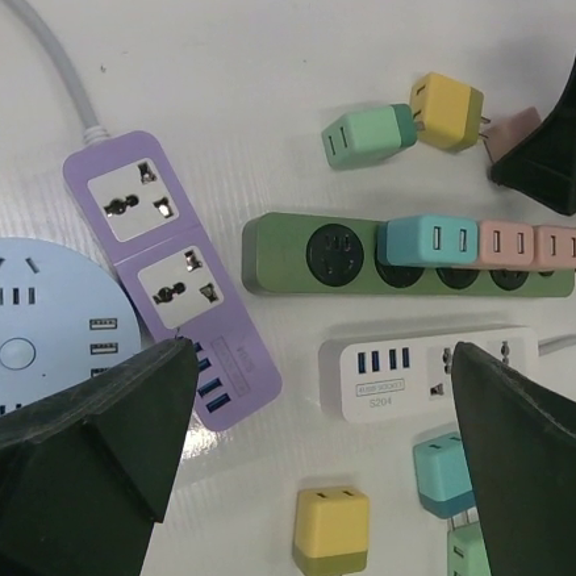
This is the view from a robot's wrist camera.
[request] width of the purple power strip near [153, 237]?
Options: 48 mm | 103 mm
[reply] 48 mm
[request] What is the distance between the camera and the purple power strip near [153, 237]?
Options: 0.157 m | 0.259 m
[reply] 0.259 m
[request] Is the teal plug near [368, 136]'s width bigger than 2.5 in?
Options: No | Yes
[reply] No
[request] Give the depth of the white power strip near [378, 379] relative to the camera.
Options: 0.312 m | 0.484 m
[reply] 0.312 m
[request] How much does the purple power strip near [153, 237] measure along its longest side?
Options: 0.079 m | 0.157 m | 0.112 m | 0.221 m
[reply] 0.157 m
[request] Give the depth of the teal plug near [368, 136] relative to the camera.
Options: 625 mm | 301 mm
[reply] 301 mm
